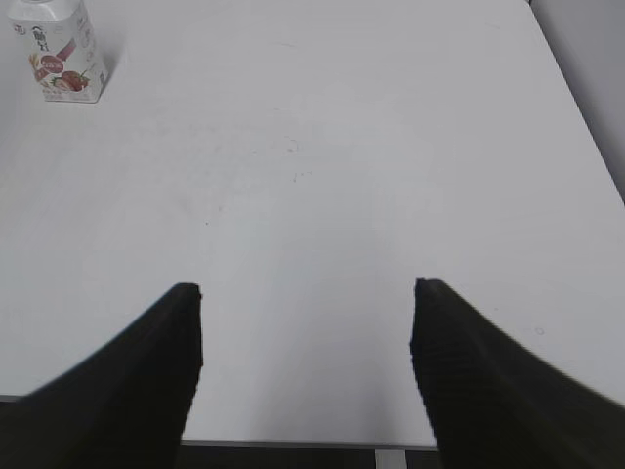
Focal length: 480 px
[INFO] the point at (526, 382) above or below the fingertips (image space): Below.
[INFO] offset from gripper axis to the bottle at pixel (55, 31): 22.3 centimetres left / 4.5 centimetres up.
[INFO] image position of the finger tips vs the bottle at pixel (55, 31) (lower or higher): Lower.
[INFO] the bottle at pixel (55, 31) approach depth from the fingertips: 37.4 centimetres.
